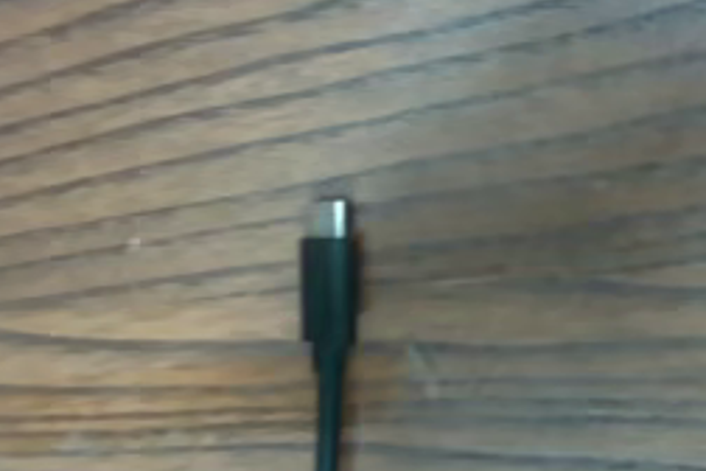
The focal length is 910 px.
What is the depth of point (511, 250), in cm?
17.0
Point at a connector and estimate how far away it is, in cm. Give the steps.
Pixel: (331, 242)
Edge pixels: (330, 200), (330, 357)
Apparent size = 357 - 200 = 157 px
True size ≈ 3.0 cm
Depth = focal length * true size / apparent size = 910 * 3.0 / 157 = 17.4 cm
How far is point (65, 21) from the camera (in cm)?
17.7
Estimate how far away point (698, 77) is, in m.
0.155
